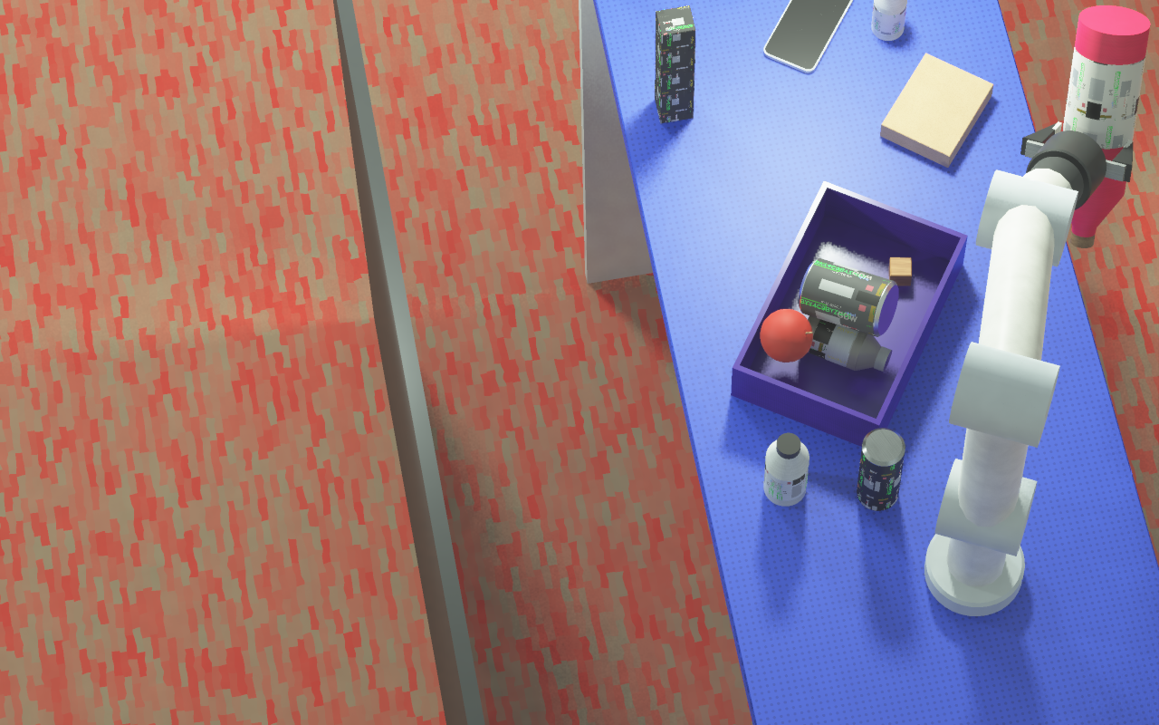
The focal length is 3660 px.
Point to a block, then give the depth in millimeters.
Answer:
[901,271], 4729 millimeters

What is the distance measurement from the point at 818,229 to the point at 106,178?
1.535 meters

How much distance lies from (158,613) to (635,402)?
80.3 centimetres

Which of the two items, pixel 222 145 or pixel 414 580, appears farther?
pixel 222 145

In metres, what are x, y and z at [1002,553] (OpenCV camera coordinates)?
(0.515, 0.232, 4.454)

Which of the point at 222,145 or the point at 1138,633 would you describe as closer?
the point at 1138,633

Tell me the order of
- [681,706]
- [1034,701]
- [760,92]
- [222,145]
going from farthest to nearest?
[222,145] → [681,706] → [760,92] → [1034,701]

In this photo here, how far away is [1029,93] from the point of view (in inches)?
233.66

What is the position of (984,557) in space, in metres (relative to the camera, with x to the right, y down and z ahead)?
(0.491, 0.237, 4.438)

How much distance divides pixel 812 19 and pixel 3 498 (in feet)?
5.021

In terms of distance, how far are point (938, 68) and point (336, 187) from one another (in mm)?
1324

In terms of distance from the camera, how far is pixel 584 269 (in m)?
5.791

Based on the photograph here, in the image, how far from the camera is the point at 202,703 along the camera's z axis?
17.881ft

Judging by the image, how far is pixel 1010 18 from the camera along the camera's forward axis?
19.698 ft

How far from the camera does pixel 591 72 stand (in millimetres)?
5240

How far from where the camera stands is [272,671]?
547.3cm

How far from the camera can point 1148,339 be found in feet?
18.764

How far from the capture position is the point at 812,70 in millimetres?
4905
